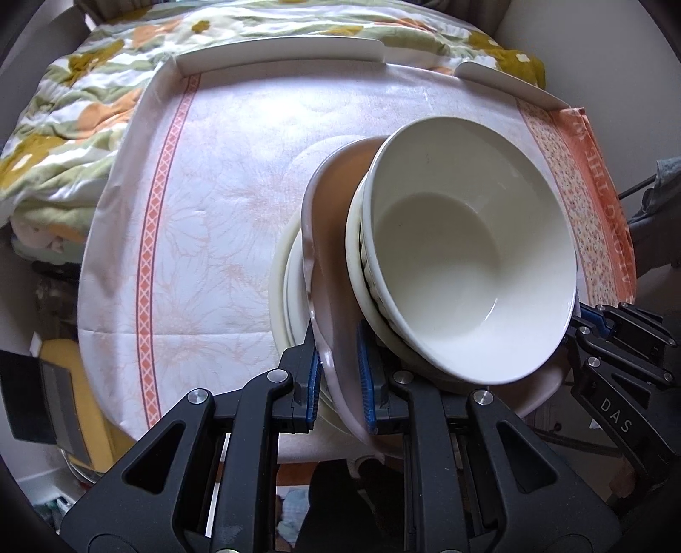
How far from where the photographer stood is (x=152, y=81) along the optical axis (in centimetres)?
18.1

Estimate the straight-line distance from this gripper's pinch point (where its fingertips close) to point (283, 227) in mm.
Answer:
107

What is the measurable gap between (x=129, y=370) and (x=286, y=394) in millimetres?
191

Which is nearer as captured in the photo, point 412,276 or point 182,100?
point 412,276

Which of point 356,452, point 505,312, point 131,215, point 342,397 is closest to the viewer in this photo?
point 342,397

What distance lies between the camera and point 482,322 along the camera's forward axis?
0.378 feet

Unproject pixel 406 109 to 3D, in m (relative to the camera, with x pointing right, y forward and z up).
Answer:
(0.074, 0.255, 0.172)

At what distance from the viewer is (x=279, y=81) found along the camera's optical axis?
0.252 meters

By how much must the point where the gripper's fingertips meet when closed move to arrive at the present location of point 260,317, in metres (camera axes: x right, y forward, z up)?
(-0.059, 0.055, -0.006)

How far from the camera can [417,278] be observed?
116mm

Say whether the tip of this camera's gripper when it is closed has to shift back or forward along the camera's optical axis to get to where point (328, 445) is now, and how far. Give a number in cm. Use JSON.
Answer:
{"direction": "forward", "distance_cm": 3.3}

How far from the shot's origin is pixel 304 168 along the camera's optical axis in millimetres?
221

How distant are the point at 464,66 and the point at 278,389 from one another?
1.425 ft

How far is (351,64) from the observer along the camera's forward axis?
0.890 ft

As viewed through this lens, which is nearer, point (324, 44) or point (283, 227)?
point (283, 227)

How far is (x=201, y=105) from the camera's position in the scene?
9.14 inches

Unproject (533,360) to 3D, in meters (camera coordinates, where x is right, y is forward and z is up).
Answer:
(0.076, 0.078, -0.039)

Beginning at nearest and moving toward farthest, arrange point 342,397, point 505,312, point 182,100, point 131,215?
point 342,397, point 505,312, point 131,215, point 182,100

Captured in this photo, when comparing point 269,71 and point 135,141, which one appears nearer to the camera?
point 135,141

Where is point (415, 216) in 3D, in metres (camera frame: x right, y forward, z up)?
(0.035, 0.119, 0.021)

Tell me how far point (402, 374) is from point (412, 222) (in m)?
0.070

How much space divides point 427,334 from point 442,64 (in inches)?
33.79

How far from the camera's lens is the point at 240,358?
175 mm

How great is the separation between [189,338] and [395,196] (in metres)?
0.177

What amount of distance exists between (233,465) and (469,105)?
40.6 centimetres

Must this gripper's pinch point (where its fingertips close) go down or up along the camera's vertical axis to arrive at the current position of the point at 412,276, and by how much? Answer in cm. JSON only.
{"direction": "up", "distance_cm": 2.8}

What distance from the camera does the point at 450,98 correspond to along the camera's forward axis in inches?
10.94
